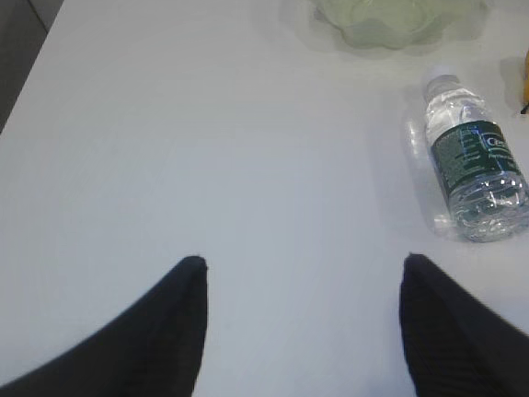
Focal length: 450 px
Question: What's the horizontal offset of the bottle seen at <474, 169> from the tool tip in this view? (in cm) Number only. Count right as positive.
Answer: 13.4

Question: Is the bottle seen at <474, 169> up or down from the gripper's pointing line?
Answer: down

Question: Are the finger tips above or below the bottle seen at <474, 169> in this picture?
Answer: below

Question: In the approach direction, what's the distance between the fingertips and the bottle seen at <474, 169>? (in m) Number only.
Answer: 0.226

